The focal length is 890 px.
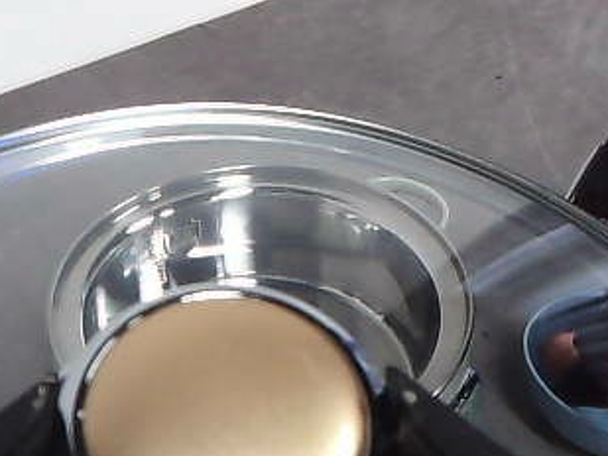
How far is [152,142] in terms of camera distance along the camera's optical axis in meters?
0.21

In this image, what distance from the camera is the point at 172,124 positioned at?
0.21 metres

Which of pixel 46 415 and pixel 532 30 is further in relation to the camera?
pixel 532 30

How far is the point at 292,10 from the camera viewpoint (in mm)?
1026

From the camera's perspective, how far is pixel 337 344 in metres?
0.12

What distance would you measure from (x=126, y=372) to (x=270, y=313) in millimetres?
20

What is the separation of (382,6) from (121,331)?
95.5cm

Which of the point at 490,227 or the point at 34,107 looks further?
the point at 34,107

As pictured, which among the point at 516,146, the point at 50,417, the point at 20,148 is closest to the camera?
the point at 50,417

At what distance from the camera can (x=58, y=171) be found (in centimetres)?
20.0

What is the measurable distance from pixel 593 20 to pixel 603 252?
33.19 inches

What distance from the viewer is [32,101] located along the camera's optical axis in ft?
2.95

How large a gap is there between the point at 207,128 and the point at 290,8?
0.85 meters

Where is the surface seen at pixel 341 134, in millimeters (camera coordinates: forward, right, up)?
(213, 9, 22)

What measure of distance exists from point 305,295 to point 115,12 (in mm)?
793

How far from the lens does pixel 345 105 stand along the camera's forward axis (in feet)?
2.88

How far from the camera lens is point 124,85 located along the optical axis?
915mm

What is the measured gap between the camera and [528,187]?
211mm

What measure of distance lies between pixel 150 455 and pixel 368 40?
2.952 feet

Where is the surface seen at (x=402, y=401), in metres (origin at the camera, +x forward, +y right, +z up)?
(0.119, 0.013, -0.023)

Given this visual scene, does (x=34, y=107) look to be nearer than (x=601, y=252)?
No

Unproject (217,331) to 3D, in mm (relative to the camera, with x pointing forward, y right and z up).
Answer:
(116, -11, -13)

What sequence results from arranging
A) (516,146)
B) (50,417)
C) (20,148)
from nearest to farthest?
(50,417), (20,148), (516,146)
